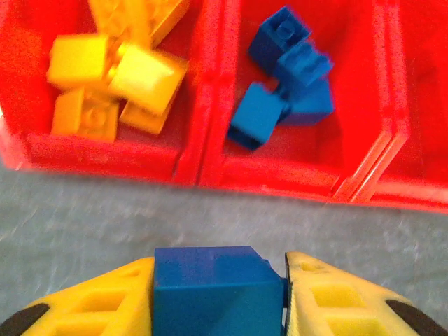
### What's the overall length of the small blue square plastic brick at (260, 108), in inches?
It's 1.9 inches long.

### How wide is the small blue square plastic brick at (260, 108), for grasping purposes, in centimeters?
Something like 3.2 centimeters.

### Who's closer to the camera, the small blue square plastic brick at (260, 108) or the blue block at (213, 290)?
Pretty sure it's the blue block.

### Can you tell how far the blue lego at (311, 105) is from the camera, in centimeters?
I'd estimate 22.2 centimeters.

